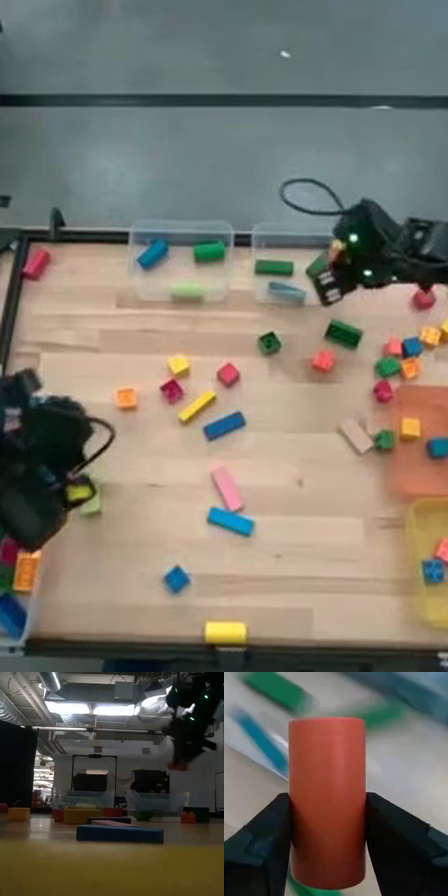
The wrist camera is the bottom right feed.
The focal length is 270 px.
Longest side of the red-orange rounded plastic block at column 325, row 802 — how long?
approximately 59 millimetres

What's the depth of the red-orange rounded plastic block at column 325, row 802 in this frame?
approximately 90 millimetres

Determine the physical width of the red-orange rounded plastic block at column 325, row 802.
approximately 27 millimetres

